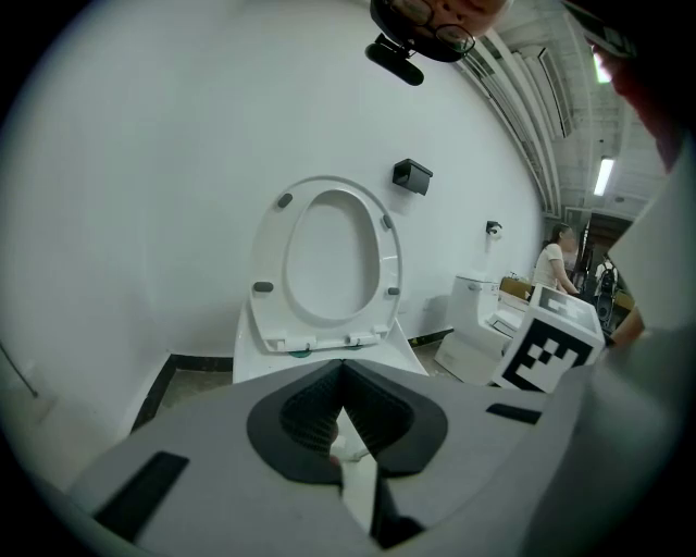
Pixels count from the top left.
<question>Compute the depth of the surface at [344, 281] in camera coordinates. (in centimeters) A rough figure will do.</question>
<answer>~40 cm</answer>
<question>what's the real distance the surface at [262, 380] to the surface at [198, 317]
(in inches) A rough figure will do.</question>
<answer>~30 in</answer>
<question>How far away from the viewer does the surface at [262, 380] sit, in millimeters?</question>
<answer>~74 mm</answer>
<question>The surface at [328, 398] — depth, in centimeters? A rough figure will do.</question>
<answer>~9 cm</answer>
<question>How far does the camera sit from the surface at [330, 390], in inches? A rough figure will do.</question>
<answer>~4 in</answer>
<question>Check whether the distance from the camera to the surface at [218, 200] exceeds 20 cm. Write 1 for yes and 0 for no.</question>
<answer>1</answer>
